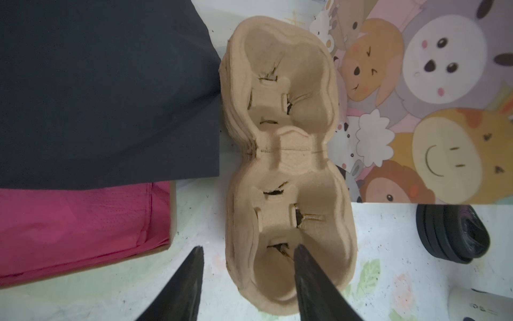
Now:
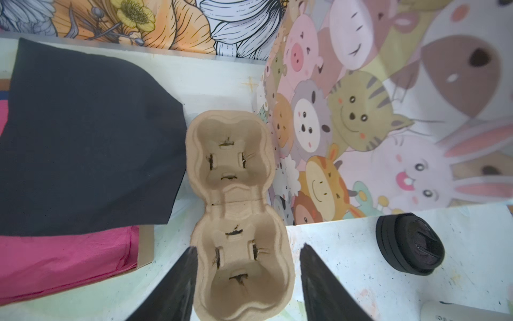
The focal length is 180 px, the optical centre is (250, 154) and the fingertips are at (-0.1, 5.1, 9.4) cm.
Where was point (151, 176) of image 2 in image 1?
[177, 117]
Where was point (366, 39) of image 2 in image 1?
out of view
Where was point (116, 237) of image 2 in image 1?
[130, 199]
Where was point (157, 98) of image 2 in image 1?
[183, 6]
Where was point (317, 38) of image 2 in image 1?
out of view
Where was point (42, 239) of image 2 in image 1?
[19, 193]
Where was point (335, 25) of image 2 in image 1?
out of view
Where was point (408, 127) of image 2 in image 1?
out of view
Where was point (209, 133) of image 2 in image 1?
[252, 57]
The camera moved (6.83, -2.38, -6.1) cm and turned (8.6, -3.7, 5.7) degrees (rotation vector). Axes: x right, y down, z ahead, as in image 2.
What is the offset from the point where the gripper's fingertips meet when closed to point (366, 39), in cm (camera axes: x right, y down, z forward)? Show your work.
In image 1: out of view, so can't triangulate
Estimated depth ≈ 11.0 cm
Right of the camera ≈ 7.1 cm
Down from the camera ≈ -6.5 cm
Offset = (right, down, depth) - fingertips = (7.1, -6.5, 11.0) - (-0.1, 5.1, 9.4) = (7.2, -11.6, 1.6) cm
Between the fingers? no
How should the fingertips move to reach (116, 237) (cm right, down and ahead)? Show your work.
In image 1: (130, 199)
Lens distortion: small
Corrected for the turn = (130, 199) rotated by (-8.6, 3.7, -5.7) degrees = (147, 238)
Shift in x = 147 - 116 = 31 px
Pixels from centre = 147 - 250 = -103 px
Depth = (focal length × move right - pixels from centre × move ahead) / shift = (180 × 6.83 - (-103) × (-6.1)) / 31 = (1229.4 - 628.3) / 31 = 601.1 / 31 = 19.4 cm
Right of the camera ≈ -14.4 cm
Down from the camera ≈ 8.3 cm
Offset = (right, down, depth) - fingertips = (-14.4, 8.3, 19.4) - (-0.1, 5.1, 9.4) = (-14.3, 3.2, 10.0) cm
Between the fingers? no
